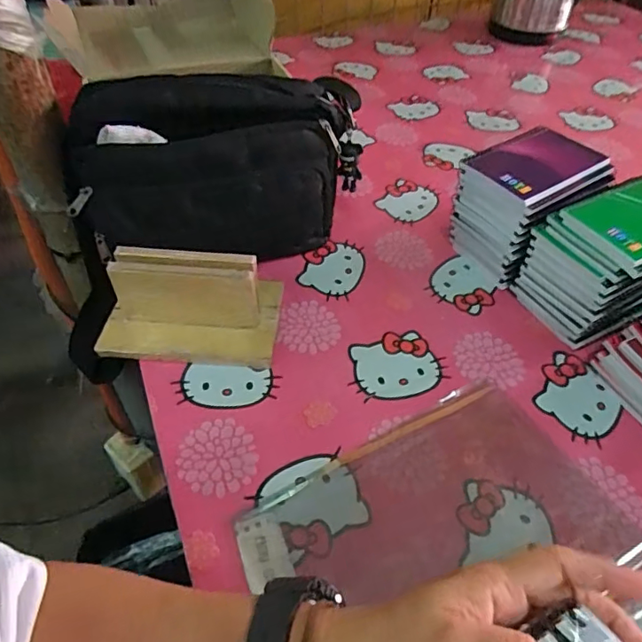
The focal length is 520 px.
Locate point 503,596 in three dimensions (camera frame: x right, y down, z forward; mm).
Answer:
(82, 123, 232)

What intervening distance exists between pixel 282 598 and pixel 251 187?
35.9cm

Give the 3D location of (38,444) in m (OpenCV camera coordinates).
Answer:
(-0.748, 0.329, 1.415)

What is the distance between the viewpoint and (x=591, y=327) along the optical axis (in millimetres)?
480

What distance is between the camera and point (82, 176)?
0.490 m

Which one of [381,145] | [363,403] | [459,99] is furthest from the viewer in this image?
[459,99]

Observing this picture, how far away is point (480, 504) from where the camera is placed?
39.7 centimetres

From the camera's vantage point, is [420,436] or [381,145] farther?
[381,145]

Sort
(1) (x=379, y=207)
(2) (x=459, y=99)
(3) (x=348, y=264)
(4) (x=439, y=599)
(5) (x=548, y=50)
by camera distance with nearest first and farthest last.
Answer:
(4) (x=439, y=599) → (3) (x=348, y=264) → (1) (x=379, y=207) → (2) (x=459, y=99) → (5) (x=548, y=50)

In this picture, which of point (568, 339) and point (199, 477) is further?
point (568, 339)

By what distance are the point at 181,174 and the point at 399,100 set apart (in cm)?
50.6

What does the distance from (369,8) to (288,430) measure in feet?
3.345

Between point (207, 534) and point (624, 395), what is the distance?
0.372 meters

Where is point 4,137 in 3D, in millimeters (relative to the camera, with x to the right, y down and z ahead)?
(-283, -164, 479)

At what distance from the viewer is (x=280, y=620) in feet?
0.847

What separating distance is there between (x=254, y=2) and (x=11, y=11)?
51.0cm

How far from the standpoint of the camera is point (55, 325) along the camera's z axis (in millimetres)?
1543

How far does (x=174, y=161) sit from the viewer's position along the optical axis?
486 mm

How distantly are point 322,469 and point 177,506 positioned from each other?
113 mm

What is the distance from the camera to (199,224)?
0.522 metres

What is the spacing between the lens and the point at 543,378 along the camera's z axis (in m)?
0.478

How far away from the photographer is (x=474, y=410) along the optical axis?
45.3cm
